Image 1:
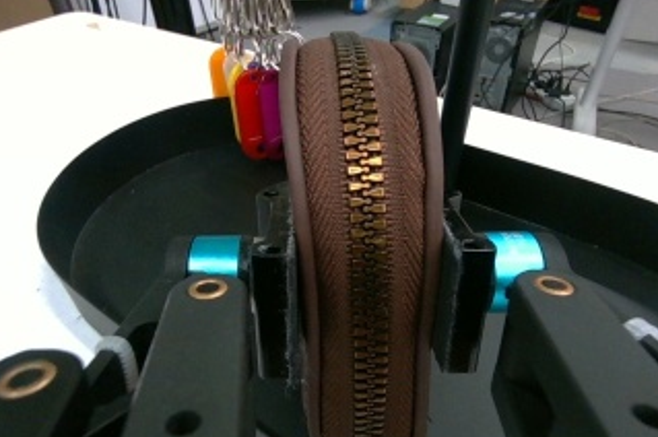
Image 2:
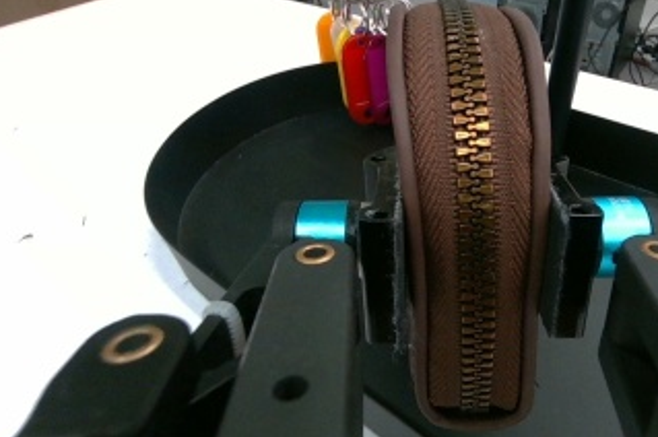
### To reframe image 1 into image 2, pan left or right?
left

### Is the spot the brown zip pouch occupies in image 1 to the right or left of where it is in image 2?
left

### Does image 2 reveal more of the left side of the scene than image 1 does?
yes

